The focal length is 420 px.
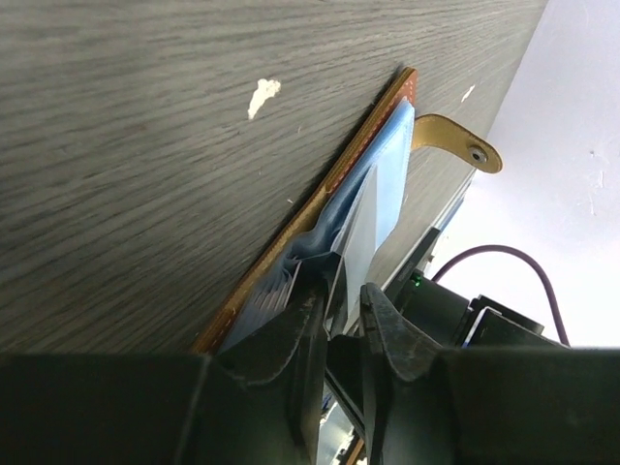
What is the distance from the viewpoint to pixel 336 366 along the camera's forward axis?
0.144m

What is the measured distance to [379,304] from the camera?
0.110 meters

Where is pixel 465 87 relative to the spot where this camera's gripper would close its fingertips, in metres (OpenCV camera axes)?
(0.089, -0.112, 0.111)

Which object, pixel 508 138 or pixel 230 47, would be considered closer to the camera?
pixel 230 47

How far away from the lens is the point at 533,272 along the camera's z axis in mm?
638

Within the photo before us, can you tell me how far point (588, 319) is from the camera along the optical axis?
0.619 m

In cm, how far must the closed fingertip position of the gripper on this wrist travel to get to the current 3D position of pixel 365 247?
2.5

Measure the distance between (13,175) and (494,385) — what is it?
0.055 m

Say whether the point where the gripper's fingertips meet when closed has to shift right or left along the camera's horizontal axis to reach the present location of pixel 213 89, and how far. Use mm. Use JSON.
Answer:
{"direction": "left", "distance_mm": 27}

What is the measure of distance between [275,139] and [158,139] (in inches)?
1.32

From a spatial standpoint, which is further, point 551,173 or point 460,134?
point 551,173

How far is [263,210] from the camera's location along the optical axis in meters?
0.106

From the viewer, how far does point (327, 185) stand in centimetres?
12.9

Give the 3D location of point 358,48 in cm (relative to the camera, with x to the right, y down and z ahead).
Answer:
(1.3, -4.8, 10.9)

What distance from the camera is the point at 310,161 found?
11.6cm

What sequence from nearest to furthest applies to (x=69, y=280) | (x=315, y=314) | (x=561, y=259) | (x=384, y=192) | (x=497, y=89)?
1. (x=69, y=280)
2. (x=315, y=314)
3. (x=384, y=192)
4. (x=497, y=89)
5. (x=561, y=259)

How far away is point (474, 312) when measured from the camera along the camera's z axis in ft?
1.165

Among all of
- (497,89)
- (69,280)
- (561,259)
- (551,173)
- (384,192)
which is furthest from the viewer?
(561,259)

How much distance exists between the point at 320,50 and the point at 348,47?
0.014 metres

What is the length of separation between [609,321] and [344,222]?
2.166 feet

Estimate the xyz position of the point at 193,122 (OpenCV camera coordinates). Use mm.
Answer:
(-19, -18, 71)

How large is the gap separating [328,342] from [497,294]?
2.063 feet

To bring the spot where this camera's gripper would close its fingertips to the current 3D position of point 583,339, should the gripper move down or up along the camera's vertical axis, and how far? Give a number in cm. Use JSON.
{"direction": "down", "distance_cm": 15.5}

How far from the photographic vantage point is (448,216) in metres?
0.551

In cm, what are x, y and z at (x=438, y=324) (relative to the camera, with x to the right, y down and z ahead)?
(11.3, 8.0, 35.7)

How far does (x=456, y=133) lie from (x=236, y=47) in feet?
0.424

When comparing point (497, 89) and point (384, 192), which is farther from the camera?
point (497, 89)
